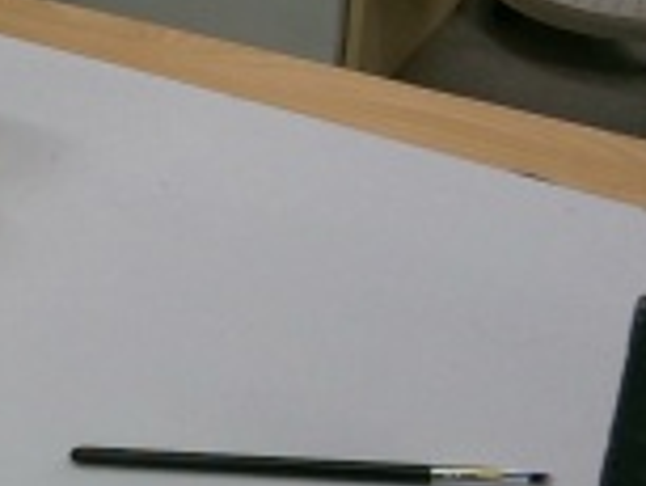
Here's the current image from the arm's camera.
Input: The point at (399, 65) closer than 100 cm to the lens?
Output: no
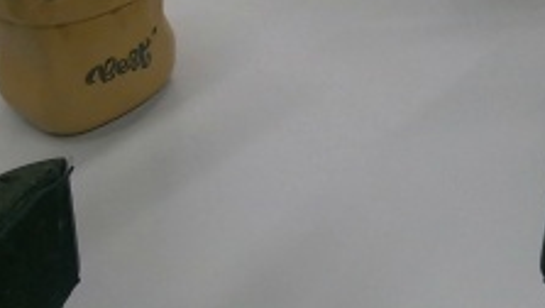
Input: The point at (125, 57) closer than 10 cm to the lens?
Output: no
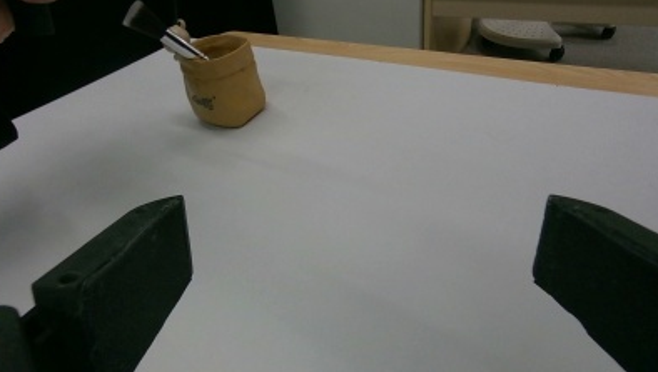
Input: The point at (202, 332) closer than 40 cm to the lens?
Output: yes
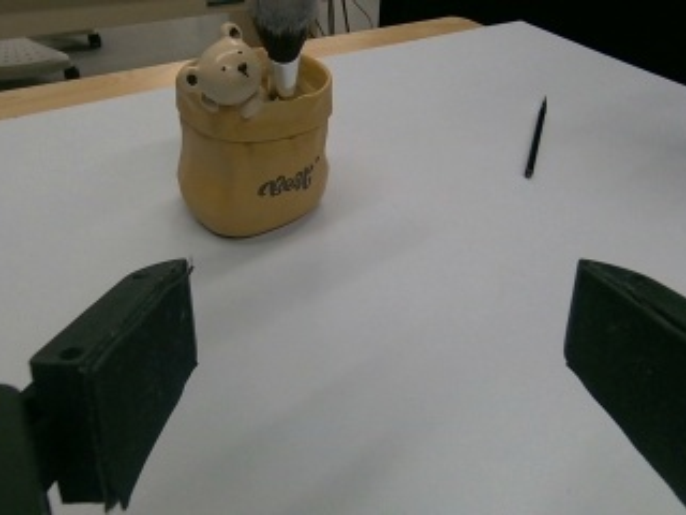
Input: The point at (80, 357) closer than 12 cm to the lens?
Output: yes
